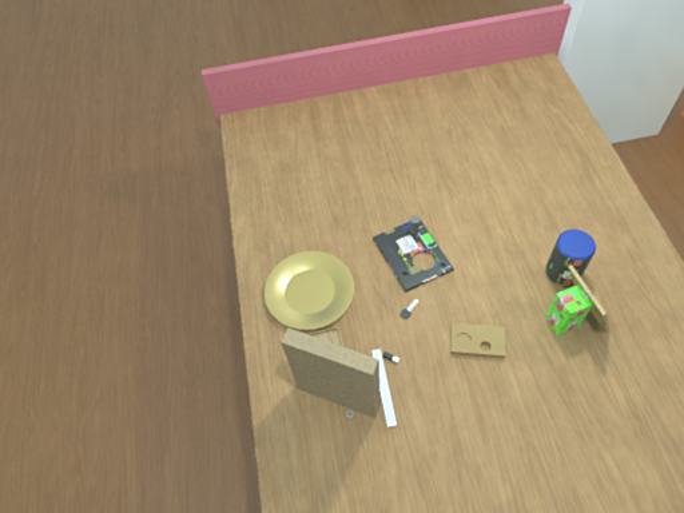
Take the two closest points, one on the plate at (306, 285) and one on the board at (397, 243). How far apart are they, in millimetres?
85 millimeters
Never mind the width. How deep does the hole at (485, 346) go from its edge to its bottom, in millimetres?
12 millimeters
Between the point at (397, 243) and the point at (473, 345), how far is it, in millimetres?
285 millimeters
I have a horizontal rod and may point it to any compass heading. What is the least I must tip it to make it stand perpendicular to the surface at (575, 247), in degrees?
90 degrees
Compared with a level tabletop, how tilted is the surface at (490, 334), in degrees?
1 degree
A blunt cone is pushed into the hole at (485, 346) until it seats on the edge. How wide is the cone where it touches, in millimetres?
21 millimeters
